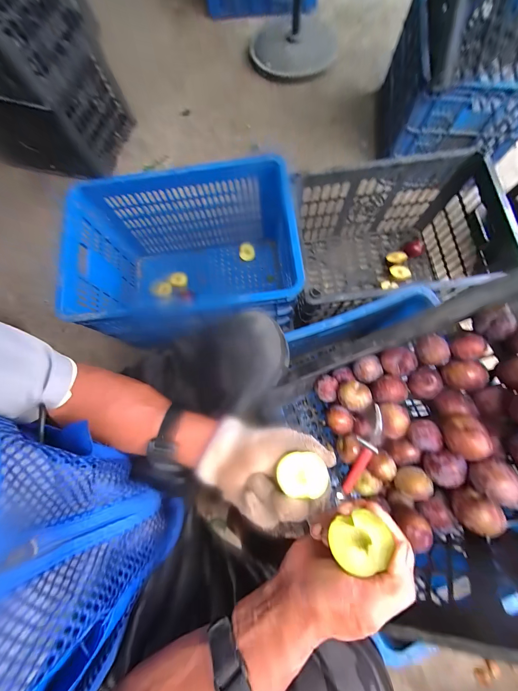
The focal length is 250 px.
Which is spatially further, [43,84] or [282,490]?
[43,84]

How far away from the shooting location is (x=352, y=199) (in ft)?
2.399

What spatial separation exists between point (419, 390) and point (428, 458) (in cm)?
12.0

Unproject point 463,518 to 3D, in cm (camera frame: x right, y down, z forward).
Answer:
(30.5, 25.7, 36.7)

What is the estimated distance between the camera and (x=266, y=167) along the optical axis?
1.967ft

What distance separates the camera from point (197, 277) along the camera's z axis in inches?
37.22

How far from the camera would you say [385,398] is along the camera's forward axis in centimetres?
48.0

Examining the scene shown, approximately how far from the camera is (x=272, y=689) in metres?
0.190

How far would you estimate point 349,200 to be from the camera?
28.80 inches

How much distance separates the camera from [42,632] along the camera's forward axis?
0.525ft

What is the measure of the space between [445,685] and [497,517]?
0.640 m

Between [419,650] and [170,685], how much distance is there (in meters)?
0.380

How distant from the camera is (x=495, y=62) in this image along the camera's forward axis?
649mm

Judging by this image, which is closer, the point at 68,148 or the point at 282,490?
the point at 282,490

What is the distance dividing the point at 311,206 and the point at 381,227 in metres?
0.294

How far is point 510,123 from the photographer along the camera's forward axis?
2.459 feet

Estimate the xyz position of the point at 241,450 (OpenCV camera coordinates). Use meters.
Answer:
(-0.020, 0.121, 0.283)

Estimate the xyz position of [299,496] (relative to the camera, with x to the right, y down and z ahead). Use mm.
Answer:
(43, 158, 259)

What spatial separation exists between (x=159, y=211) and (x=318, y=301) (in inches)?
19.99

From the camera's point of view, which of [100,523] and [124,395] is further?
[124,395]

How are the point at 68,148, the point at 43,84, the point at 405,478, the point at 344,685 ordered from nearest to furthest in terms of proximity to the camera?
the point at 344,685
the point at 405,478
the point at 43,84
the point at 68,148

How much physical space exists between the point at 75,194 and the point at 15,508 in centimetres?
67.6

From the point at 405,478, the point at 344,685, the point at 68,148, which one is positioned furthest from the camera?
the point at 68,148
